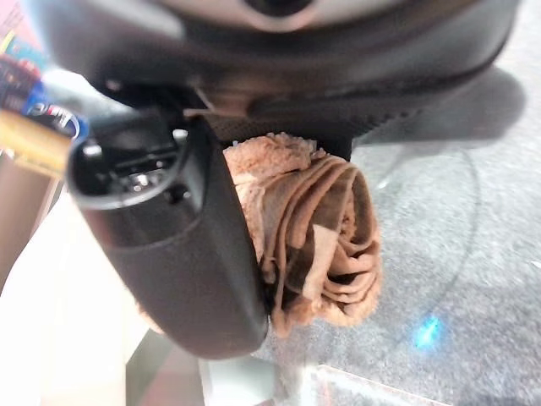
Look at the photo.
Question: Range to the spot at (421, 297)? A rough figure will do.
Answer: About 15 cm.

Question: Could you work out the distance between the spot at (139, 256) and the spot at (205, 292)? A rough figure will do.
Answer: roughly 2 cm

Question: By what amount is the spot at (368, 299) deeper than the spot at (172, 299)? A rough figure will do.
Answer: Around 2 cm, I think.

